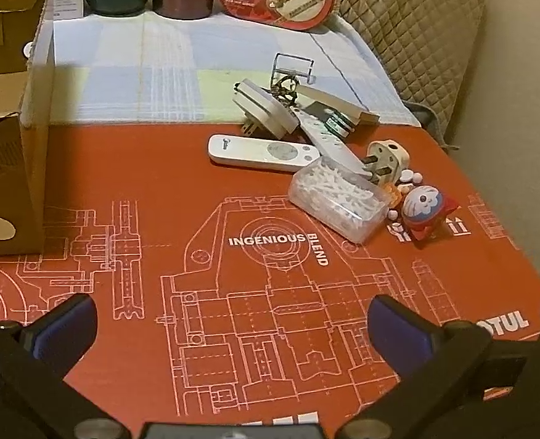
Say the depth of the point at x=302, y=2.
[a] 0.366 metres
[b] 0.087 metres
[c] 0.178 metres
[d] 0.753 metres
d
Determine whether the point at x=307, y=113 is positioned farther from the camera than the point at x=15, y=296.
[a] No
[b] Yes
b
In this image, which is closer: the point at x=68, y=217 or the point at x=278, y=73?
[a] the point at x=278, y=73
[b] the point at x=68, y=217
b
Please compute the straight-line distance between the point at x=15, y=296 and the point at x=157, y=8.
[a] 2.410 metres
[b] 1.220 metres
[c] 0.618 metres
c
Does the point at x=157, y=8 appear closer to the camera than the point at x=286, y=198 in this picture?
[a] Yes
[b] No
b
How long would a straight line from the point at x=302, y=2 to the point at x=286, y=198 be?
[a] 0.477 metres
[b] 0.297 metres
a
